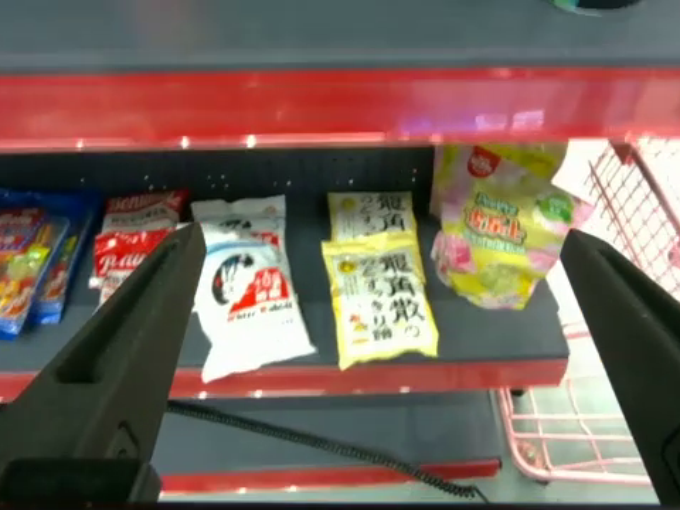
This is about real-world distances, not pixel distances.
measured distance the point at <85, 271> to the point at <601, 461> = 103.2 centimetres.
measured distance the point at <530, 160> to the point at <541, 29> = 38.2 centimetres.
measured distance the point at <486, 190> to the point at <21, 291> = 59.9 centimetres.
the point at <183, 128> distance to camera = 25.9 centimetres.
